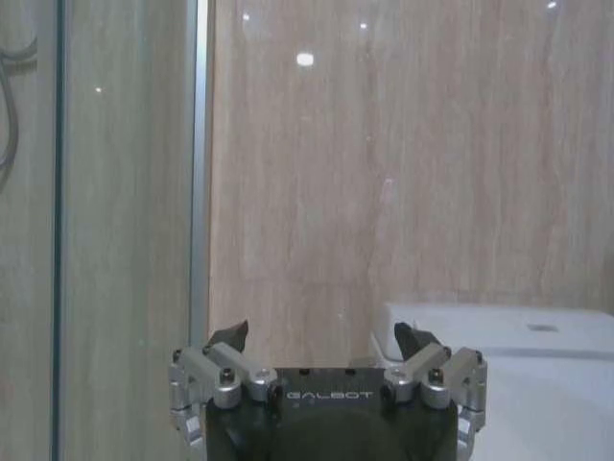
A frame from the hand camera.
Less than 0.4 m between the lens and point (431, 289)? No.
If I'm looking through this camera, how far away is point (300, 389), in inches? Roughly 5.3 in from the viewpoint.
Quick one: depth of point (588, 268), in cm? I'd say 66.8 cm.
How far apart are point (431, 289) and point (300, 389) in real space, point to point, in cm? Estimated: 60.3 cm.
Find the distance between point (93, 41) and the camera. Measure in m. Looks like 0.660 m.
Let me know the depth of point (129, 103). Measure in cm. Point (129, 103) sits about 67.0 cm away.
